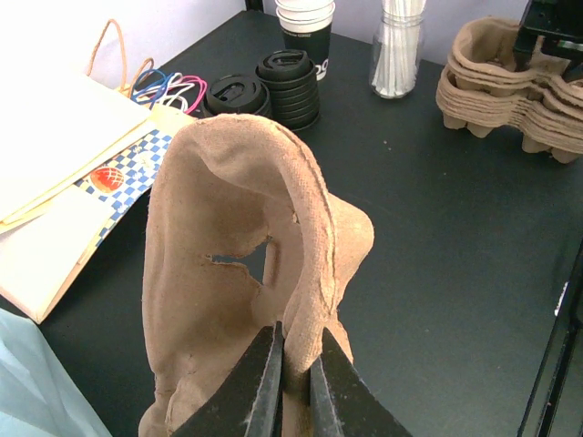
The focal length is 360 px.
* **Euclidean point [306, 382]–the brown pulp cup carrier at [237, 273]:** 78 mm
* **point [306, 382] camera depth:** 81 mm
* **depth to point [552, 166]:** 466 mm
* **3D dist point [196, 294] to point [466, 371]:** 304 mm
